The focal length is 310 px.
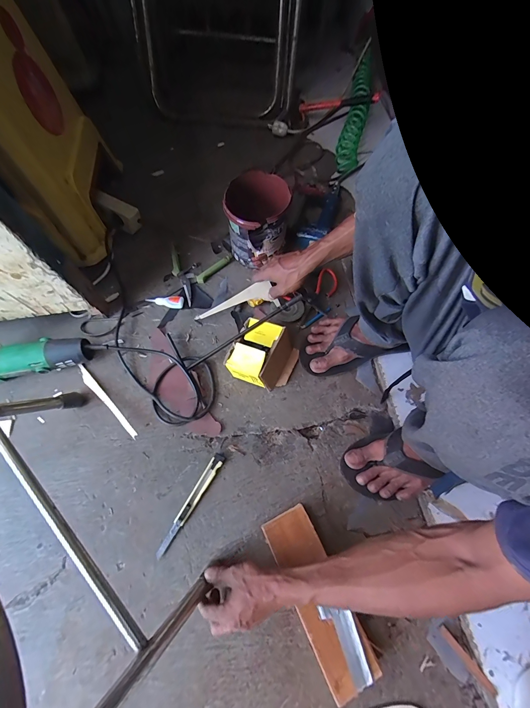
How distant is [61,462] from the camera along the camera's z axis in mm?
565

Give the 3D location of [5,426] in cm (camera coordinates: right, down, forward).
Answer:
(-49.6, 13.8, 58.7)

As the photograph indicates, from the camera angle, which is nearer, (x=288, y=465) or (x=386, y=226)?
(x=386, y=226)

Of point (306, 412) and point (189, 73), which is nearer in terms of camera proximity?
point (306, 412)

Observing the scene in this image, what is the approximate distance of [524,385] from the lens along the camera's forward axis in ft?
0.575

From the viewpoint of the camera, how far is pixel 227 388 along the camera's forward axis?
24.64 inches

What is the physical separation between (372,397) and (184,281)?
491 mm

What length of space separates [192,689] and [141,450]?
352 mm

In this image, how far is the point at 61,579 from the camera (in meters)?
0.496

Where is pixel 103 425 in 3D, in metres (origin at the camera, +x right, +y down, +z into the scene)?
(-0.309, 0.136, 0.589)

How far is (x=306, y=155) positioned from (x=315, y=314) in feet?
1.775

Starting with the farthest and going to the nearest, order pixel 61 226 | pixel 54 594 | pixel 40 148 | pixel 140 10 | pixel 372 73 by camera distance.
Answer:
pixel 372 73, pixel 140 10, pixel 61 226, pixel 40 148, pixel 54 594

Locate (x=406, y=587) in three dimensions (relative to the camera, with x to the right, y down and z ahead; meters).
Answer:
(0.147, 0.243, 0.319)

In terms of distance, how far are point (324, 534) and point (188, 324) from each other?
0.489 m

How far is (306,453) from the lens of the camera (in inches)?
22.56

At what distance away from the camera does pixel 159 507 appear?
536 millimetres

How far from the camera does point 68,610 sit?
48.2cm

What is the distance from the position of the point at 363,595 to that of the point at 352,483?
0.206m

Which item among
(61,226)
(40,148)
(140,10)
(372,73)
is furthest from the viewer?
(372,73)

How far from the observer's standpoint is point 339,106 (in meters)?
0.946

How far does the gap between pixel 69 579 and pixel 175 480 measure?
214mm

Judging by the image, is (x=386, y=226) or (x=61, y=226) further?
(x=61, y=226)

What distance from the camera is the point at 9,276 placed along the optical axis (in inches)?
20.20
